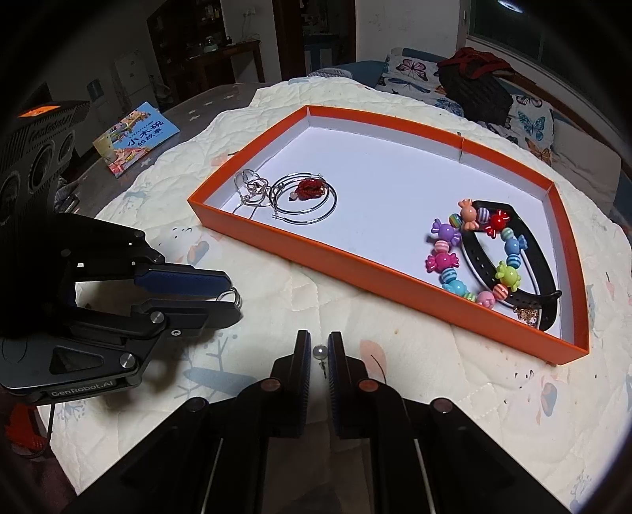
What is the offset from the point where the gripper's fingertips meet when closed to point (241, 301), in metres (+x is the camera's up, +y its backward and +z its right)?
(0.020, -0.014, -0.047)

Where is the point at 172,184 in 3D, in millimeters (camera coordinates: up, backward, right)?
(97, -218, -157)

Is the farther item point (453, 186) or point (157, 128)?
point (157, 128)

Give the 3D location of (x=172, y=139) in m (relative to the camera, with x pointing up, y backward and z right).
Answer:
(0.227, -0.312, -0.244)

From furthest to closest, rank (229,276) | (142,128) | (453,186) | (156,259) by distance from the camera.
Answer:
1. (142,128)
2. (453,186)
3. (229,276)
4. (156,259)

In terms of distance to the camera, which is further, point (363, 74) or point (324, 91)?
point (363, 74)

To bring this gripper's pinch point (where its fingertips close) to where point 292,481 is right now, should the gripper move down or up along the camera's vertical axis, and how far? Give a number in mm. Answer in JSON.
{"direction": "down", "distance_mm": 63}

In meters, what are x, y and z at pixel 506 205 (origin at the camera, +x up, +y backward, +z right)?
(0.051, -0.135, 0.141)

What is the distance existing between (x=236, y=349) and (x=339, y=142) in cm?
22.0

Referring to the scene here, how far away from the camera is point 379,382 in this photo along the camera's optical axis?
7.9 cm

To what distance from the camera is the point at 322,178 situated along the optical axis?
0.638ft

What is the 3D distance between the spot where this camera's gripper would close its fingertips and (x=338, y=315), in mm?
18

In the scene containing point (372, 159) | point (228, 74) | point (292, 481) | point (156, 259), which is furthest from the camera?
point (228, 74)

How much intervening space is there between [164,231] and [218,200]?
0.057 meters

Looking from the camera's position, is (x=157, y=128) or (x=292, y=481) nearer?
(x=292, y=481)

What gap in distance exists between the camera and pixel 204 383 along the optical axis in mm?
113

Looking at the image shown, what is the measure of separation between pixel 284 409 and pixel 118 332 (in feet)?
0.254

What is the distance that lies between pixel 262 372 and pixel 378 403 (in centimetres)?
6.9

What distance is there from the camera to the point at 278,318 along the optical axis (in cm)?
13.5

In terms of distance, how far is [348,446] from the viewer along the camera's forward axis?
94mm

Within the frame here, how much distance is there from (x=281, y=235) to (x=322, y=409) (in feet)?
0.308

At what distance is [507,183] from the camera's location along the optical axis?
18.5 centimetres

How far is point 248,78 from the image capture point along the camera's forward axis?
2.053 metres

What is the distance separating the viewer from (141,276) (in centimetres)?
11.1

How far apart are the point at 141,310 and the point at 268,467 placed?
98 millimetres

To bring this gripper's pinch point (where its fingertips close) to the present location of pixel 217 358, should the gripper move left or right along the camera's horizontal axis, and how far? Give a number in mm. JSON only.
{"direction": "left", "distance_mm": 57}

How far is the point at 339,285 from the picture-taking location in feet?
0.476
